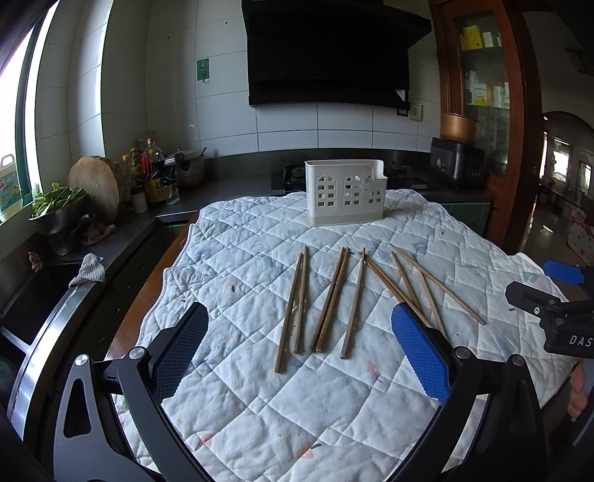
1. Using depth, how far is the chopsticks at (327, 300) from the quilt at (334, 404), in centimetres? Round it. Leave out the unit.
15
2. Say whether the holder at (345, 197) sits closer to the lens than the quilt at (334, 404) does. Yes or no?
No.
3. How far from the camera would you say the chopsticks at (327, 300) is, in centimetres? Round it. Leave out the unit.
30
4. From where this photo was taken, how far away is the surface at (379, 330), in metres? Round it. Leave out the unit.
0.25
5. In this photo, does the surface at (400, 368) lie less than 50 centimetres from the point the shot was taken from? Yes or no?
Yes.
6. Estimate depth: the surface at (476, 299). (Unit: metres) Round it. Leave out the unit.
0.27
